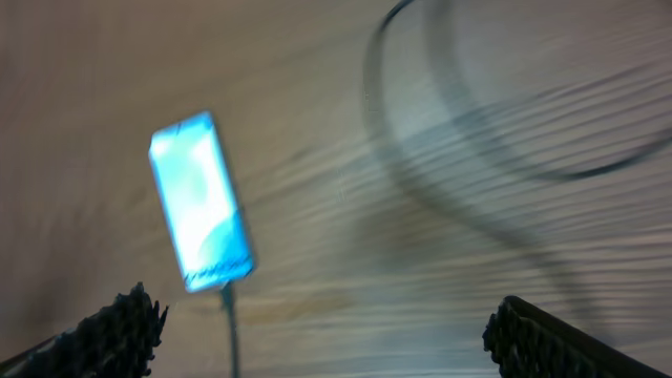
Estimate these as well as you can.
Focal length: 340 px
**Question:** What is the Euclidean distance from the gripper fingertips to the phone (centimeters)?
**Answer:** 25.9 centimeters.

